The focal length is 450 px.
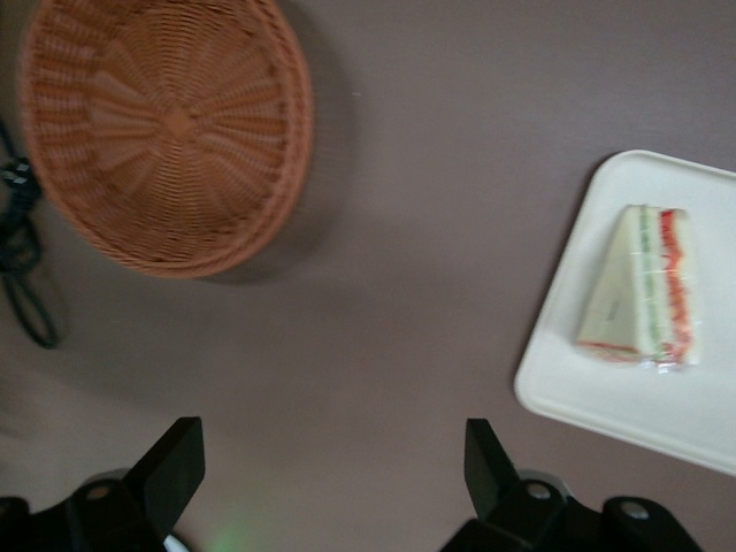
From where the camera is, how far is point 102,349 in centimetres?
54.3

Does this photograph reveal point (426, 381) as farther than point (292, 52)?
Yes

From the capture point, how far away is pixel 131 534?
0.085 meters

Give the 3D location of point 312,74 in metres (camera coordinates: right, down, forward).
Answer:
(-0.055, -0.194, 0.415)

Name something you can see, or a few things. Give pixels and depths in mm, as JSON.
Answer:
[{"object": "bare brown worktop", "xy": [404, 229], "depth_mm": 437}]

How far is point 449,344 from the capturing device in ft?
1.502

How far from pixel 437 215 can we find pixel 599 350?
19.4cm

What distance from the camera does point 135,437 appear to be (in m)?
0.570

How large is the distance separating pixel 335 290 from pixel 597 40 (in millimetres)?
323

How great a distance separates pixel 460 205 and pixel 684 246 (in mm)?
188

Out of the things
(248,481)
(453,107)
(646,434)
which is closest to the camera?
(453,107)

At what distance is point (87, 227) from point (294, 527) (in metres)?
0.424

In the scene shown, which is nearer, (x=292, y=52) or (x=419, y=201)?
(x=292, y=52)

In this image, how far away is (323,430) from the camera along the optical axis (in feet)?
1.682

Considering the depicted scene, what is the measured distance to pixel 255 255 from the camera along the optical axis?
1.549 ft

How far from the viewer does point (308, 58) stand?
1.352 feet

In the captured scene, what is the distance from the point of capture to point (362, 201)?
1.434ft

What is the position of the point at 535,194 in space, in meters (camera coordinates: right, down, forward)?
(0.150, -0.080, 0.407)
